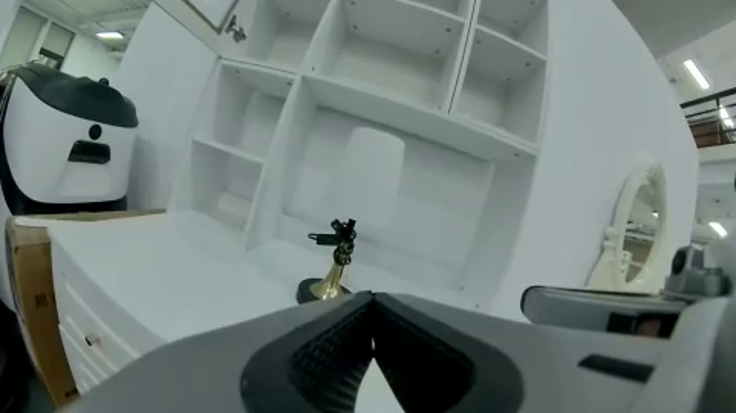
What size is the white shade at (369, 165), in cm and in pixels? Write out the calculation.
Actual size ≈ 17.0 cm
Edges: (356, 220), (378, 132)
Size in pixels = √((378 − 356)² + (220 − 132)²) = 91 px
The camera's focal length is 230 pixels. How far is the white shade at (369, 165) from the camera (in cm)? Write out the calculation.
Depth = focal length × actual size / size in pixels = 230 × 17.0 / 91 = 43.0 cm
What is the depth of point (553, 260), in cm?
80.5
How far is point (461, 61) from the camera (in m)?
0.590
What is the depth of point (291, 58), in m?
0.843
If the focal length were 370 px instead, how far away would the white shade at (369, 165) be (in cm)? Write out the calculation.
Depth = focal length × actual size / size in pixels = 370 × 17.0 / 91 = 69.1 cm
